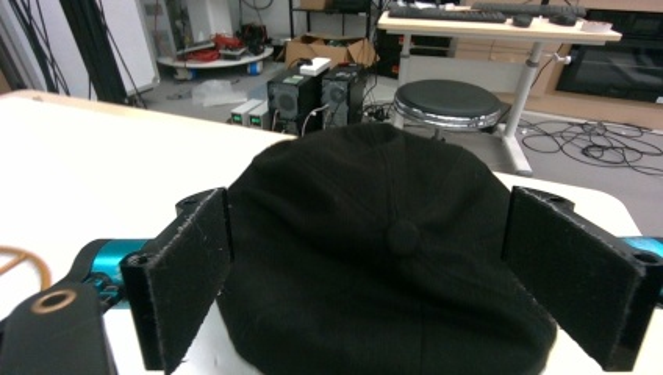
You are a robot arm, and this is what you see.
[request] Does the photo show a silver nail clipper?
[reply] No.
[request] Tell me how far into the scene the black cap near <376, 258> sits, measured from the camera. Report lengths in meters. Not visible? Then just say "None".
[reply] That's 0.185 meters.
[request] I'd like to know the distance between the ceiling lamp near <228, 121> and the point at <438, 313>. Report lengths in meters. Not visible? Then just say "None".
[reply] None
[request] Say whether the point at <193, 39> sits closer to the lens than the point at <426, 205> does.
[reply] No.
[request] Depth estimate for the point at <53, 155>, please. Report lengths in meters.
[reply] Approximately 0.408 meters.
